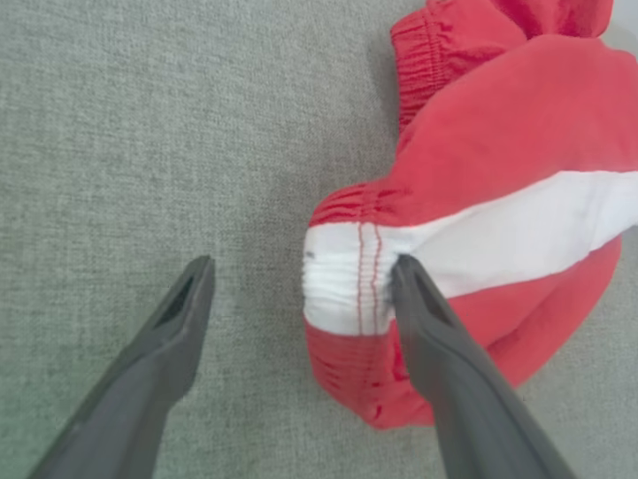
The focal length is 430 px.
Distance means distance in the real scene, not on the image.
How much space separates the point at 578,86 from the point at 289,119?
0.12 metres

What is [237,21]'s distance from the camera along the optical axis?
0.16m

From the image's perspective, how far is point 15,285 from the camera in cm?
9.7

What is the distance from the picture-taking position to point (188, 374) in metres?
0.09

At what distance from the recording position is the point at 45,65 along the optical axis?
0.12 m

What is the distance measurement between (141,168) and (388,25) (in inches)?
5.90

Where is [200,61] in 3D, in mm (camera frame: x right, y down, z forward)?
(-39, -60, 145)

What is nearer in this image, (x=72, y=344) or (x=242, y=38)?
(x=72, y=344)

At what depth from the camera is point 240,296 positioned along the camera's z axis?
0.13 m

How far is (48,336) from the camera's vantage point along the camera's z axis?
0.10 meters

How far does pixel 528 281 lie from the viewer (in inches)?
5.79

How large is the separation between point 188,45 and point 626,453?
277 mm

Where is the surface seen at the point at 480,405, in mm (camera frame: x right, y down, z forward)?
(26, 27, 68)

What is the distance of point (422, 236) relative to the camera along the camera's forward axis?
0.11m

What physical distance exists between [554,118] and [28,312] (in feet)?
0.61

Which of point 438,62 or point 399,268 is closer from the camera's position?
point 399,268

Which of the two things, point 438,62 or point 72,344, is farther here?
point 438,62
